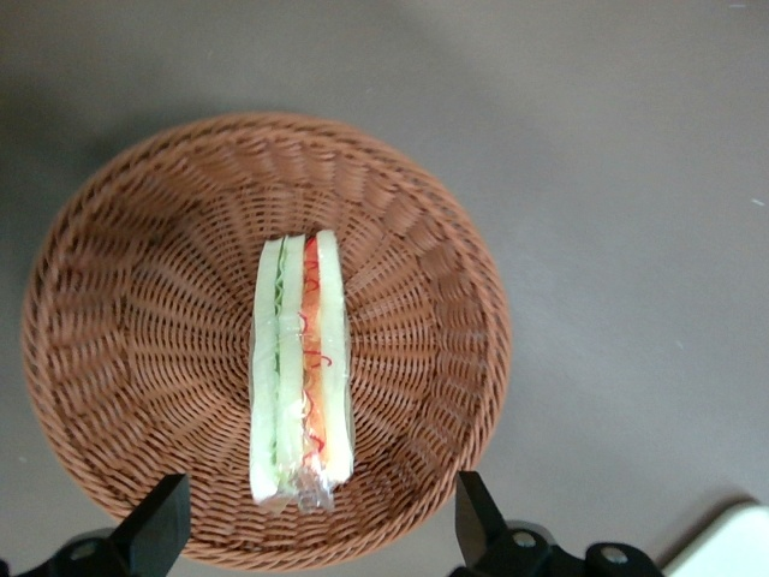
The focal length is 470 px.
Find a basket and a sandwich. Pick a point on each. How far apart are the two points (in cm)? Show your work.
Basket: pixel (121, 338), depth ~ 31.3 cm
Sandwich: pixel (302, 361), depth ~ 24.9 cm
Difference across the image ~ 13.4 cm
Depth difference = 31.3 - 24.9 = 6.4 cm
Straight-line distance = sqrt(difference across the image**2 + depth difference**2) = sqrt(13.4**2 + 6.4**2) = 14.8 cm
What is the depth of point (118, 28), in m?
0.292
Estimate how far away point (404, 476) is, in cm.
32.8
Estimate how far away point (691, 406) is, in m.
0.380
